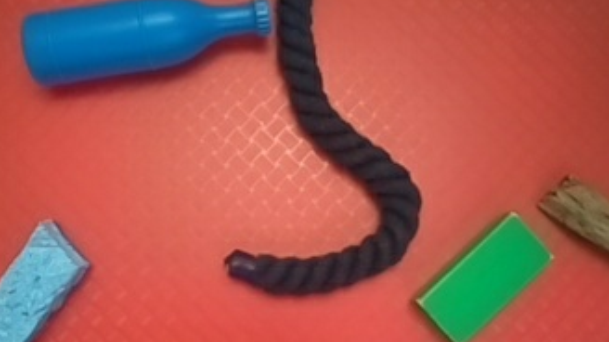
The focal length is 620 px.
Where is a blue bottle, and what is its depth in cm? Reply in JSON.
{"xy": [132, 38], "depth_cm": 26.9}
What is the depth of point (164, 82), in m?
0.29
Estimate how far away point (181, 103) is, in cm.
29.2
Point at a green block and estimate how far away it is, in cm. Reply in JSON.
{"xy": [483, 281], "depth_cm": 28.2}
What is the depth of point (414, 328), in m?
0.29
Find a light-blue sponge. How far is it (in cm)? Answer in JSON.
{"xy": [26, 296], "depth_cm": 27.2}
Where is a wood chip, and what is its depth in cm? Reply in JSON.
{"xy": [600, 223], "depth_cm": 28.2}
